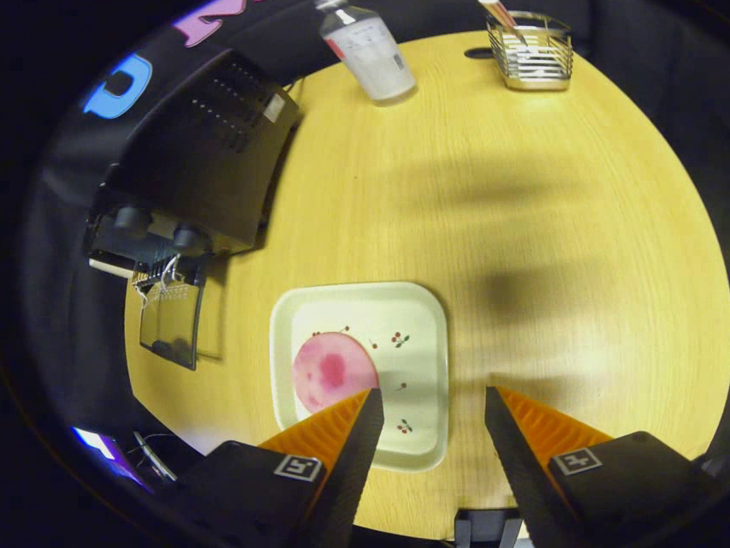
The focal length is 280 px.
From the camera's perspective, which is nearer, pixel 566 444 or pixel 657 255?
pixel 566 444

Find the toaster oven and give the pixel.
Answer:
(202,167)

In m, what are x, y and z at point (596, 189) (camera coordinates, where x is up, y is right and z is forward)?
(0.074, 0.161, 0.142)

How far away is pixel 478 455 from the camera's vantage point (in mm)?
141

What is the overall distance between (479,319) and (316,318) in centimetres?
13.2

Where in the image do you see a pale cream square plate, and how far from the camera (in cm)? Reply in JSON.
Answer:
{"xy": [420, 338], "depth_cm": 18.2}

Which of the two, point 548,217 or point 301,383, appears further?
point 301,383

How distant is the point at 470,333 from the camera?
0.17 metres

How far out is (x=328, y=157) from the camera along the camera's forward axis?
0.28 metres

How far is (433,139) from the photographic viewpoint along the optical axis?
22.3cm

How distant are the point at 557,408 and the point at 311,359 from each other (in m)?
0.19

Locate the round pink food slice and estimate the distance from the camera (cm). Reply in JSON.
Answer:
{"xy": [333, 372], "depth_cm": 20.7}

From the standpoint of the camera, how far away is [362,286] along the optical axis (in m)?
0.21

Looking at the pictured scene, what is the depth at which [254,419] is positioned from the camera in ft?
0.82

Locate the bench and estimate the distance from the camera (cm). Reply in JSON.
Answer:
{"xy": [523, 245], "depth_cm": 16.3}

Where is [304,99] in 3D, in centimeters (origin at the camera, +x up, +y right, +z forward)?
(33.5, -12.5, 38.4)

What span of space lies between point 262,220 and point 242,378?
200mm

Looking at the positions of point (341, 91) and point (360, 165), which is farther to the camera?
point (341, 91)

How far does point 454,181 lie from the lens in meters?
0.20

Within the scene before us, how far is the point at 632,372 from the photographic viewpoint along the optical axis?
0.336ft

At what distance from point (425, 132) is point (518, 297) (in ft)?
0.63
